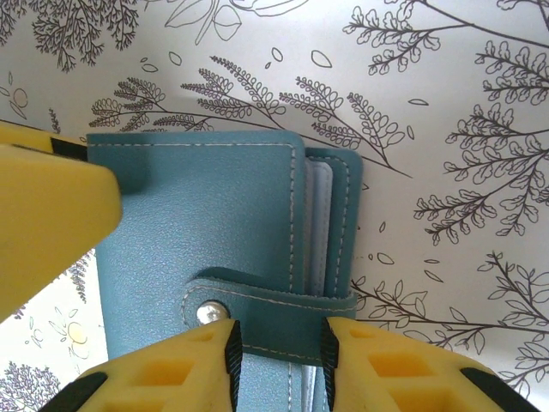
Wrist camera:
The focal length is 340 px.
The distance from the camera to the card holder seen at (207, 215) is 9.5 centimeters.
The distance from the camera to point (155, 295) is 10.5 centimeters.
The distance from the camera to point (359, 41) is 9.1 centimeters.
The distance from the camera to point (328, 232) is 9.3 centimeters.
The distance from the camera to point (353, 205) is 9.2 centimeters.
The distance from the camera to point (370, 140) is 9.5 centimeters.
